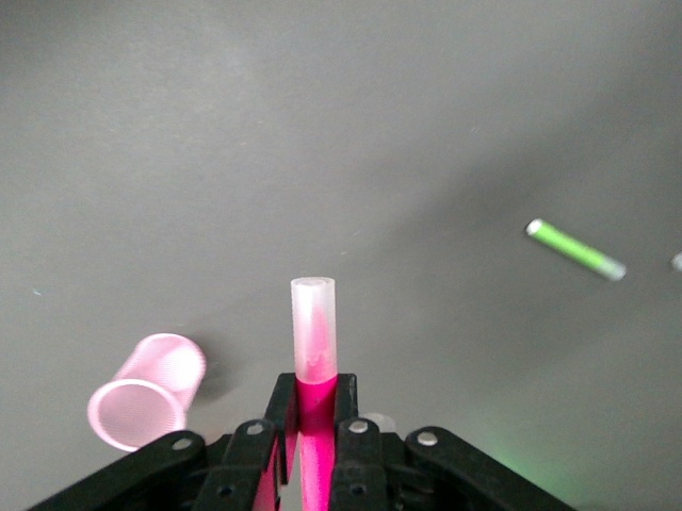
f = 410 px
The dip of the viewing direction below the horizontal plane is 71 degrees.
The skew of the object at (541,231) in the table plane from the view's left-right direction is 27 degrees.
